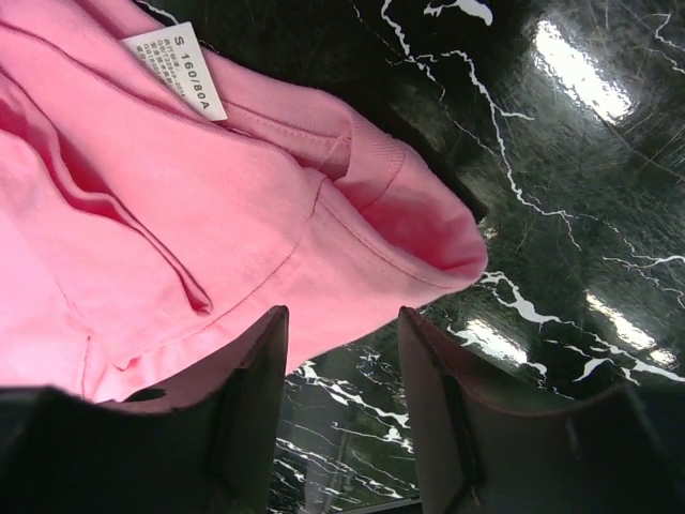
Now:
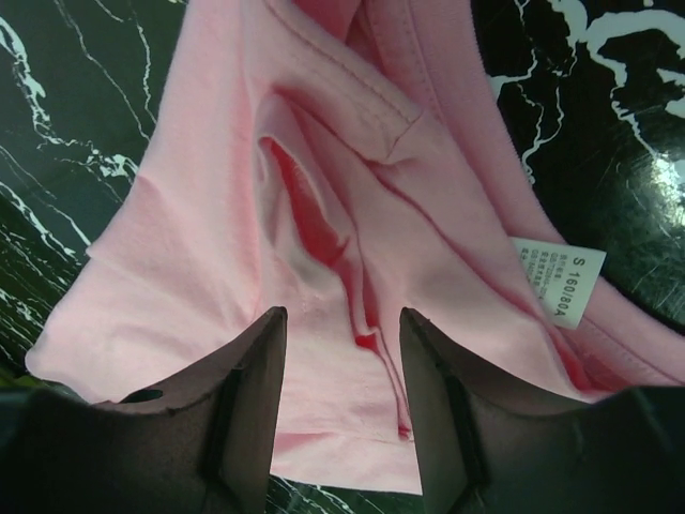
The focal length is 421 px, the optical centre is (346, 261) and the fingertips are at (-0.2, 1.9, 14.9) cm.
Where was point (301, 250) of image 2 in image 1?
out of view
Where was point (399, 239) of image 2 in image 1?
[54, 80]
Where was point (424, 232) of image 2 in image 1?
[61, 63]
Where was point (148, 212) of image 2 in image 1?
out of view
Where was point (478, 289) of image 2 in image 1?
[133, 105]
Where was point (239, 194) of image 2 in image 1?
out of view
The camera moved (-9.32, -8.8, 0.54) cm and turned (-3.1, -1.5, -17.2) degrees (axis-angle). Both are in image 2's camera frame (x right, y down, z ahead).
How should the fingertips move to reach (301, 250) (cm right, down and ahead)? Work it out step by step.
Match in image 1: out of view, so can't triangulate
Depth: about 14.1 cm
Right of the camera = (x - centre x) * depth / focal length = (301 - 346) * 14.1 / 421 = -1.5 cm
Down from the camera = (y - centre y) * depth / focal length = (250 - 261) * 14.1 / 421 = -0.4 cm
From the fingertips = (right, down, depth) - fingertips = (-1.5, -0.4, 14.1) - (-0.2, 1.9, 14.9) = (-1.3, -2.3, -0.8) cm
Between the fingers? no
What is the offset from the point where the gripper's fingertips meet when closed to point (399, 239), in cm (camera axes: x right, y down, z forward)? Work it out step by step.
Match in image 1: (54, 80)
Lens distortion: small
Corrected for the turn = (54, 80) rotated by (3.1, 1.5, 17.2) degrees = (132, -23)
Disparity in x = 132 - 399 = -267 px
Pixels from centre = 132 - 346 = -214 px
Depth = (focal length * move right - pixels from centre * move ahead) / disparity = (421 * (-9.32) - (-214) * 0.54) / (-267) = (-3923.72 - (-115.56)) / (-267) = -3808.16 / (-267) = 14.3 cm
Right of the camera = (x - centre x) * depth / focal length = (399 - 346) * 14.3 / 421 = 1.8 cm
Down from the camera = (y - centre y) * depth / focal length = (239 - 261) * 14.3 / 421 = -0.7 cm
From the fingertips = (right, down, depth) - fingertips = (1.8, -0.7, 14.3) - (-0.2, 1.9, 14.9) = (2.0, -2.6, -0.6) cm
Between the fingers? no
